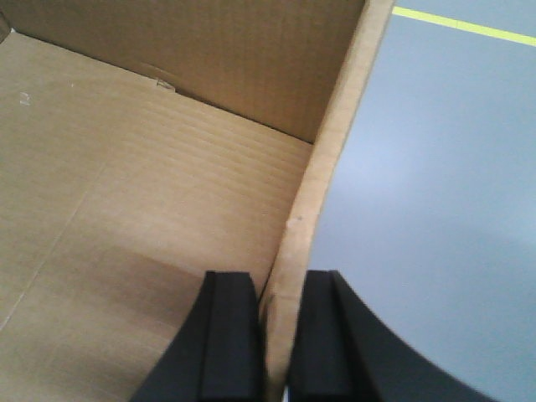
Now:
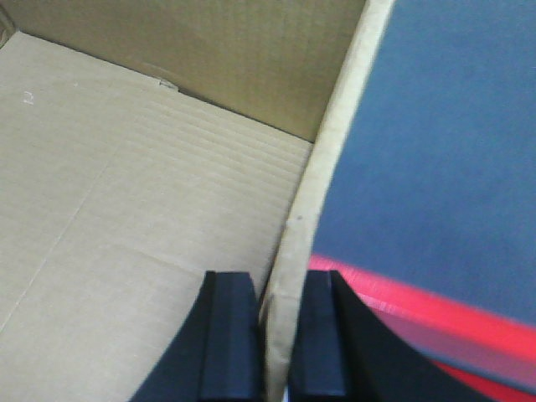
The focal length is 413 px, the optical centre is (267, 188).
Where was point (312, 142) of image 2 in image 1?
[312, 143]
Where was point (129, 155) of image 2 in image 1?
[127, 157]
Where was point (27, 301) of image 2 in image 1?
[25, 305]
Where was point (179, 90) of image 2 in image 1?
[176, 91]
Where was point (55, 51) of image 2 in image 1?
[51, 52]
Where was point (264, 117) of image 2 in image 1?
[262, 118]
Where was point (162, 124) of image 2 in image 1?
[160, 125]
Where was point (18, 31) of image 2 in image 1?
[13, 31]
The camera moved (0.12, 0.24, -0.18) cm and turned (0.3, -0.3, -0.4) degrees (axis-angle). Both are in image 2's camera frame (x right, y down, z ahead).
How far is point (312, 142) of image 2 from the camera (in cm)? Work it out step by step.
Same point in image 1: (312, 143)
Lens distortion: small
With the camera's turn undone = (312, 143) rotated by (-0.3, 0.3, 0.4) degrees = (314, 145)
Shift in y = 145 − 142 = 3 px, too small to triangulate
Depth ≈ 35.5 cm
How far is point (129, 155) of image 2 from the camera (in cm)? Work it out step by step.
Same point in image 1: (127, 157)
Lens distortion: small
With the camera's turn undone = (127, 157) rotated by (-0.3, 0.3, 0.4) degrees = (130, 158)
Shift in y = 158 − 155 = 3 px, too small to triangulate
Depth ≈ 31.4 cm
